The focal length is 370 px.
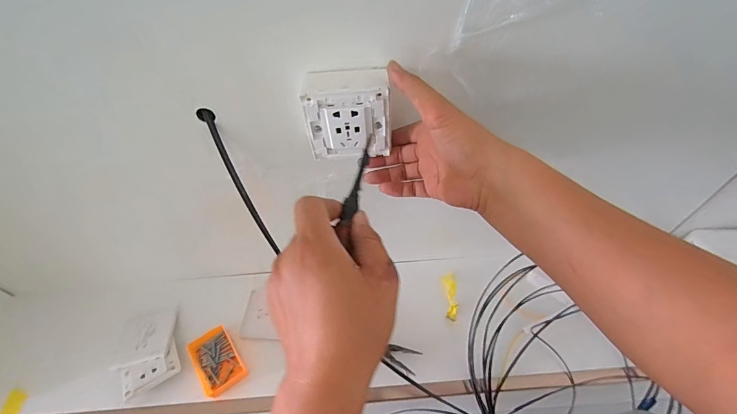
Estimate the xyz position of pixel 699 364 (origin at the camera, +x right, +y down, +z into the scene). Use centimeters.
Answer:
(20.7, 9.9, 23.0)

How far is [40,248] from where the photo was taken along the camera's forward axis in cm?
71.0

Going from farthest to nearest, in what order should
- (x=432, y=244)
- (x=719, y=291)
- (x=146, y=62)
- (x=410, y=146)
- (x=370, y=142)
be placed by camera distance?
(x=146, y=62), (x=432, y=244), (x=410, y=146), (x=370, y=142), (x=719, y=291)

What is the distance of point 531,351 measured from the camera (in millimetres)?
566

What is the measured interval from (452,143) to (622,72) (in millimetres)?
674

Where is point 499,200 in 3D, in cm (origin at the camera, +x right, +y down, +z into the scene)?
(10.7, -0.6, 29.9)

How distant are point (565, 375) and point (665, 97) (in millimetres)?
560

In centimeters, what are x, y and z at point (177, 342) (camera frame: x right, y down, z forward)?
(-31.6, 22.5, 60.7)

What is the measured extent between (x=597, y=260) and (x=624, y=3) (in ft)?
2.199

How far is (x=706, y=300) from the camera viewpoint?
228 millimetres

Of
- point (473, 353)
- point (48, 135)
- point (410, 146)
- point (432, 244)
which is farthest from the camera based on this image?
point (48, 135)

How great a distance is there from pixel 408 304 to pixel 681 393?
40.0 centimetres

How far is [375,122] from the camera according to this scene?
1.198 feet

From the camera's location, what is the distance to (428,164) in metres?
0.376

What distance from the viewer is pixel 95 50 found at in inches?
32.16

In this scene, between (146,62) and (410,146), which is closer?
(410,146)

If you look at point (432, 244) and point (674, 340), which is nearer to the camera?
point (674, 340)

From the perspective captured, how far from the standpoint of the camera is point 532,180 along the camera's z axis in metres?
0.286

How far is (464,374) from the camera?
0.555 m

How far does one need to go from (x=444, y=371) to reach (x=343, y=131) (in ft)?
1.329

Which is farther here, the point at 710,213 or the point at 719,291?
the point at 710,213

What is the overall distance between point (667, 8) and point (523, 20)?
1.727 feet

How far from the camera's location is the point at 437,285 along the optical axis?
638mm
